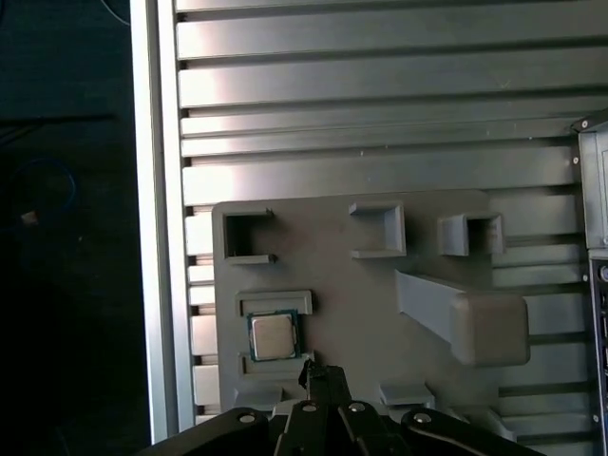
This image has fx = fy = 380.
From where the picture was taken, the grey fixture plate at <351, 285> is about 11.6 inches away.
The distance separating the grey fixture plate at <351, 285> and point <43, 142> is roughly 50.2 inches.
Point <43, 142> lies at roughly 46.2 inches from the camera.
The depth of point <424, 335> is 11.5 inches.
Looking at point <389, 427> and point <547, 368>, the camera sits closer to point <389, 427>.
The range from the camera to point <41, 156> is 46.2 inches.
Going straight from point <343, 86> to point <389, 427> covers 10.3 inches.
